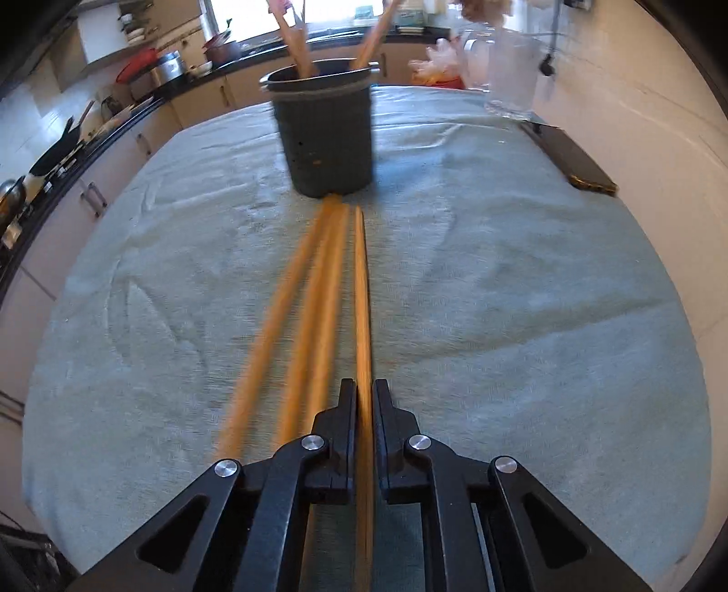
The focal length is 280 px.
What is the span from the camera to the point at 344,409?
100 millimetres

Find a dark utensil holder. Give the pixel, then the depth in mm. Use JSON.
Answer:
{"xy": [328, 137], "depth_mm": 159}

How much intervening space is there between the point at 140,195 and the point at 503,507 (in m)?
0.46

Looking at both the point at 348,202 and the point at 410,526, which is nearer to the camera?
the point at 410,526

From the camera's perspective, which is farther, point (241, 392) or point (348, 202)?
point (348, 202)

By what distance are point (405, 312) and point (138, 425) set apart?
180 millimetres

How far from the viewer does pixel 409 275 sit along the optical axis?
162mm

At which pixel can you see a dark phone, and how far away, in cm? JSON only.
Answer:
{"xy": [568, 160], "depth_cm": 22.1}

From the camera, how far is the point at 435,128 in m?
0.27

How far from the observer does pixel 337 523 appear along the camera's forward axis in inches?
3.90

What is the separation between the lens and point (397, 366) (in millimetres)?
135

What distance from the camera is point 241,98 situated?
0.99 meters

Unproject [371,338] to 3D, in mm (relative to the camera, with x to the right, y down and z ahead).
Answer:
(7, 12, 144)

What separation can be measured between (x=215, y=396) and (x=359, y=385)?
0.08 meters

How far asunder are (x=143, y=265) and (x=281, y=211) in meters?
0.14

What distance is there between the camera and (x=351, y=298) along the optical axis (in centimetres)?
15.8

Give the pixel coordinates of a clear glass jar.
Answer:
[510, 68]

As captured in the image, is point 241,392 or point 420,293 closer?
point 241,392

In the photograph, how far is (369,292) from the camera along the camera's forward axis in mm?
159

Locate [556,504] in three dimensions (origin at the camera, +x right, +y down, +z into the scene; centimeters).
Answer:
(5.1, 4.9, 4.5)
